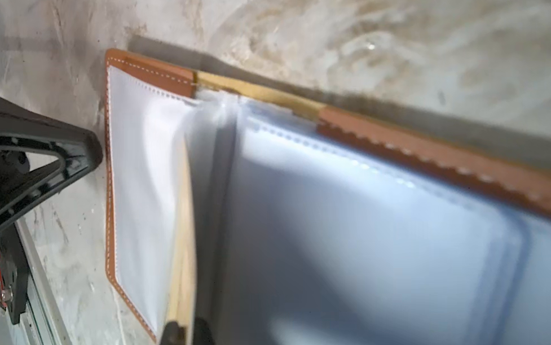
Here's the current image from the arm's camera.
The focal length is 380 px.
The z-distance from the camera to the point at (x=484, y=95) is 7 centimeters.
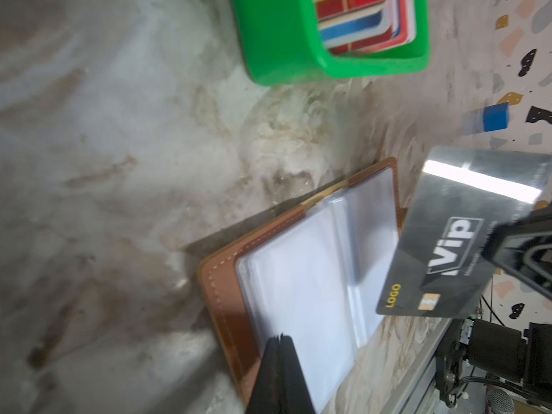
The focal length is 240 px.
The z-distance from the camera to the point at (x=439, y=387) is 28 centimeters.
